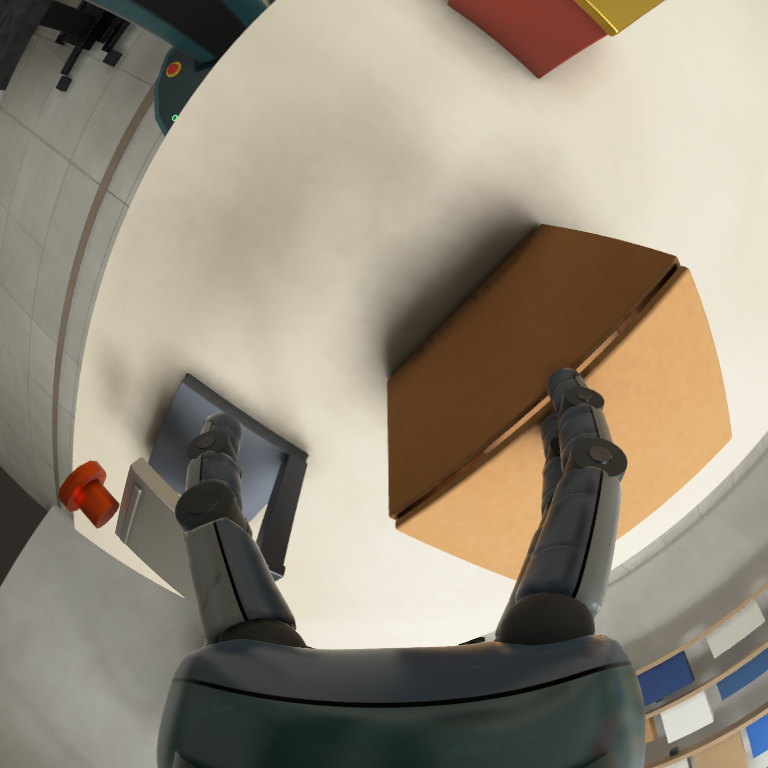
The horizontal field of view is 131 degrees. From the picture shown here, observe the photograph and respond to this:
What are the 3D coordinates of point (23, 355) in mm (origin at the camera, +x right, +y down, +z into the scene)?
(-2054, -162, 1121)

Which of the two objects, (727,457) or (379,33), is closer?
(379,33)

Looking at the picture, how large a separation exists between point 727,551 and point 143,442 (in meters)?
3.580

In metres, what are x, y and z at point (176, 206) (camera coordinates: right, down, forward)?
(-0.163, -0.139, 0.204)

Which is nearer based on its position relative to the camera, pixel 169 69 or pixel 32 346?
pixel 169 69

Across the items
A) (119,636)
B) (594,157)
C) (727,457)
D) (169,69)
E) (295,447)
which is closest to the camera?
(594,157)

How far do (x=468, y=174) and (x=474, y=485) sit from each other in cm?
20.1

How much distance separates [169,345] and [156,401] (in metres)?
0.073

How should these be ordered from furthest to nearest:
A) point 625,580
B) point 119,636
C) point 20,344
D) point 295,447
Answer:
point 625,580 → point 119,636 → point 20,344 → point 295,447

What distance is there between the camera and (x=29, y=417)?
1338 mm

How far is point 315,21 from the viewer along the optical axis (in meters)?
0.136

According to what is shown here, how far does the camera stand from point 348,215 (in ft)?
0.708

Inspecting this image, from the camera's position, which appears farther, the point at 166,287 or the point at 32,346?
the point at 32,346

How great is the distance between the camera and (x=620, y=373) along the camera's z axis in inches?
4.34

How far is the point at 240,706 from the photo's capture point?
0.078ft

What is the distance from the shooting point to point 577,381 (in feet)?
0.323

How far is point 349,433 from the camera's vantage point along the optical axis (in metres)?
0.309

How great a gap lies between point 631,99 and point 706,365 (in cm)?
23.4

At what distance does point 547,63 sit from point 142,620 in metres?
3.449

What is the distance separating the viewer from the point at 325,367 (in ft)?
0.902

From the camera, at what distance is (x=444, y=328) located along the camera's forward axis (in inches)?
9.76

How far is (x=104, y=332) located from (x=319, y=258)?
9.34 inches

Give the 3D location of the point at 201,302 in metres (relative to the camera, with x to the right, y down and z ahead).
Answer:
(-0.150, -0.067, 0.245)
